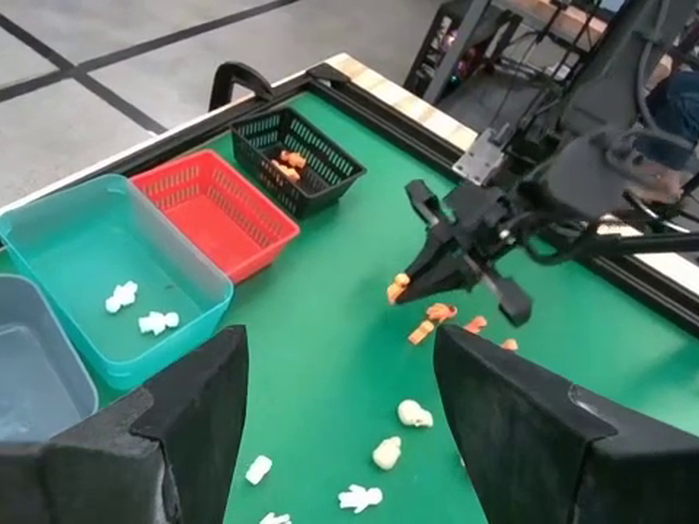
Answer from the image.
### If the end effector travels 6 inches straight along where it's pointed, does it stop short of the teal bin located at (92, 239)?
A. No
B. Yes
B.

### The teal bin - right of the hand or not?
A. No
B. Yes
A.

